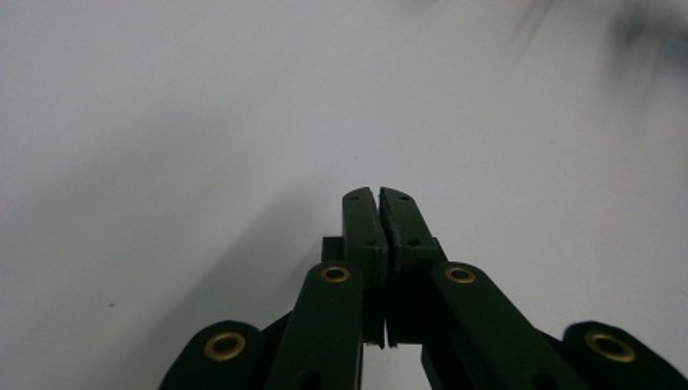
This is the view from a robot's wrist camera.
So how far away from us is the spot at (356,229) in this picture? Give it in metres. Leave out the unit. 0.09
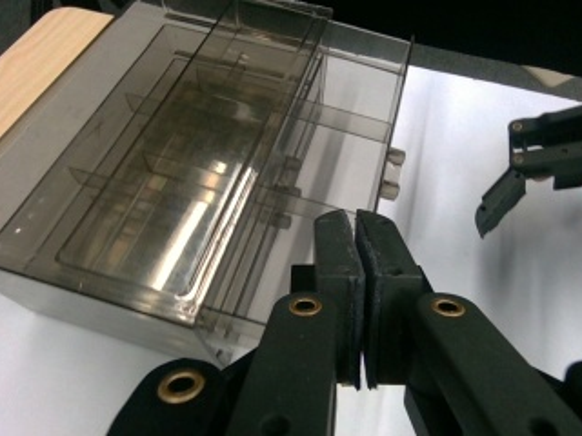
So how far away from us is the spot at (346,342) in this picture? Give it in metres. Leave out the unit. 0.08
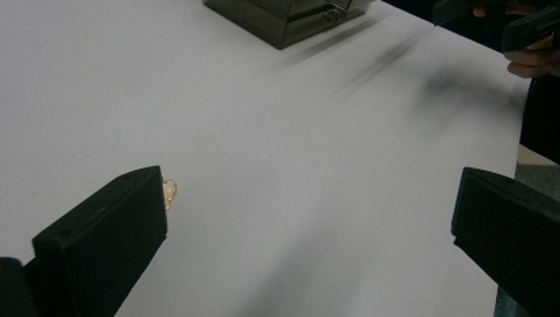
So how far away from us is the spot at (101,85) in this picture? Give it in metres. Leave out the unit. 0.25
